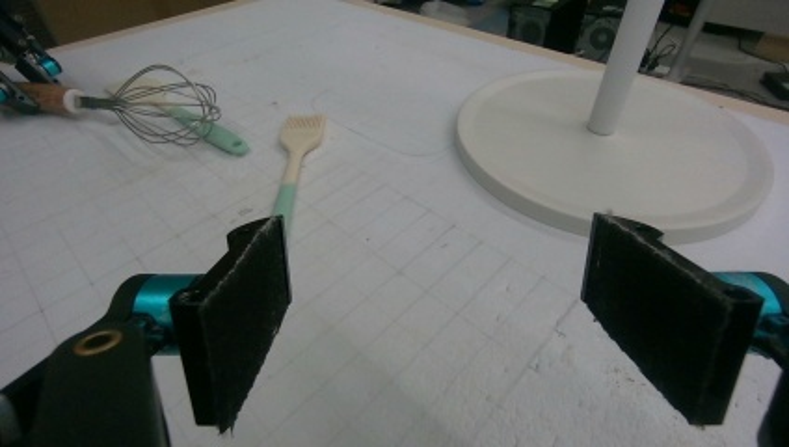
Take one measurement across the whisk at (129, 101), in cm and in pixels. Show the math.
Physical span: about 16.1 cm
Edges: (29, 95), (219, 108)
Span in pixels = sqrt((219 - 29)^2 + (108 - 95)^2) = 190 px
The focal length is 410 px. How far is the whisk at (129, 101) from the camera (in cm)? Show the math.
Depth = focal length * physical span / span in pixels = 410 * 16.1 / 190 = 34.7 cm
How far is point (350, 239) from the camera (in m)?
0.236
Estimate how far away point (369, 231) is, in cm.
24.1
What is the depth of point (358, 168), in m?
0.286
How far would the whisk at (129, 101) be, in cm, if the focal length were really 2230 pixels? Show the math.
Depth = focal length * physical span / span in pixels = 2230 * 16.1 / 190 = 189.0 cm
